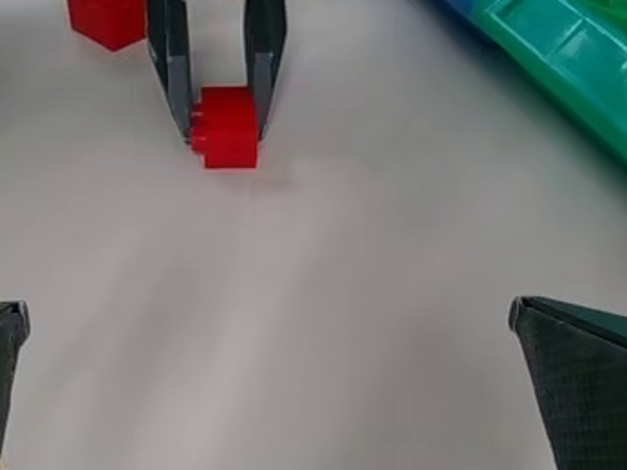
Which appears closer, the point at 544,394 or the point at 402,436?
the point at 544,394

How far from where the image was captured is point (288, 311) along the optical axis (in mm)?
209

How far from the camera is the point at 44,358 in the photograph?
18.8cm

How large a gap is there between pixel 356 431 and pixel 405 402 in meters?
0.02

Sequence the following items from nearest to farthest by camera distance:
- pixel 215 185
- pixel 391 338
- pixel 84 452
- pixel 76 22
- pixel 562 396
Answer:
pixel 562 396 < pixel 84 452 < pixel 391 338 < pixel 215 185 < pixel 76 22

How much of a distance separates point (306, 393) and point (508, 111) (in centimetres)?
15.9

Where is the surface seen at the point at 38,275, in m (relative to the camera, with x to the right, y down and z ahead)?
(-0.084, 0.012, 0.211)

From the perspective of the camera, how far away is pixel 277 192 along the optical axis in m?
0.25

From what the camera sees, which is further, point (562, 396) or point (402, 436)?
point (402, 436)

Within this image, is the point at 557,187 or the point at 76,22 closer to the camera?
the point at 557,187

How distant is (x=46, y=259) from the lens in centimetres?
21.7

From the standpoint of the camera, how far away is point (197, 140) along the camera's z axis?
0.25 m

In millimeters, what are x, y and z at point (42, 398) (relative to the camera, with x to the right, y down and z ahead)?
(-71, 43, 179)

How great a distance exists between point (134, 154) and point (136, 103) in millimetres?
34

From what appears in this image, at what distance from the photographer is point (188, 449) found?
6.79 inches

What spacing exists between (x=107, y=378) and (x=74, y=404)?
0.44 inches

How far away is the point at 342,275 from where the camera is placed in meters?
0.22

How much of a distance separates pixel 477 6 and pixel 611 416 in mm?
242

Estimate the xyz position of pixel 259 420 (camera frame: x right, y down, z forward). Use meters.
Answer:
(-0.014, 0.047, 0.181)

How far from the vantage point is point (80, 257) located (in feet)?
0.71

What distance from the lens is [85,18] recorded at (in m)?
0.31

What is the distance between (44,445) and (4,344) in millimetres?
92

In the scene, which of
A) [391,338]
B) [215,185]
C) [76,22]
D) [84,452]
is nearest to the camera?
[84,452]
